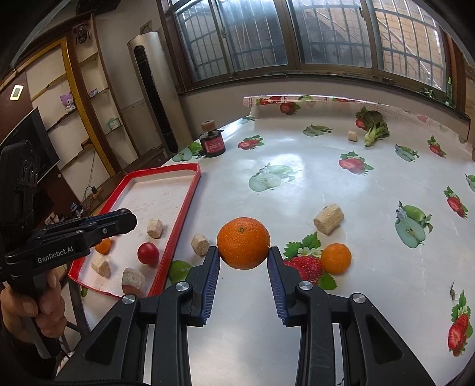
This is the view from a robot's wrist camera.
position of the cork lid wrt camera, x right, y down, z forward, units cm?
[-8.2, -19.1, 40.7]
